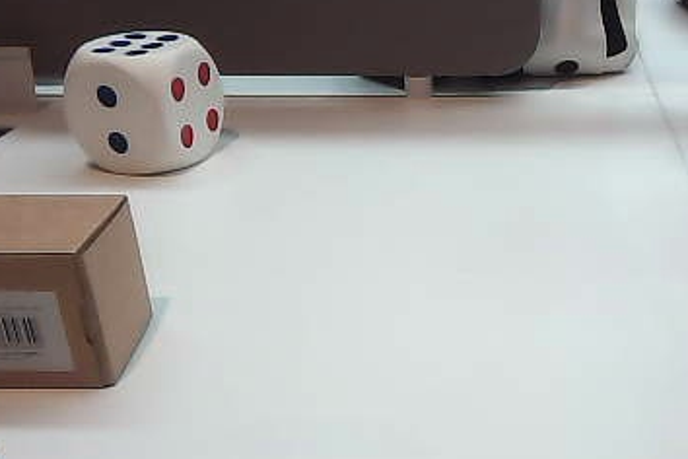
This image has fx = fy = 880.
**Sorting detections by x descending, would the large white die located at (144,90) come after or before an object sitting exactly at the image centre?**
After.

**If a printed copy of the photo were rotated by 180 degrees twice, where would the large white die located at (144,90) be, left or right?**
Left.

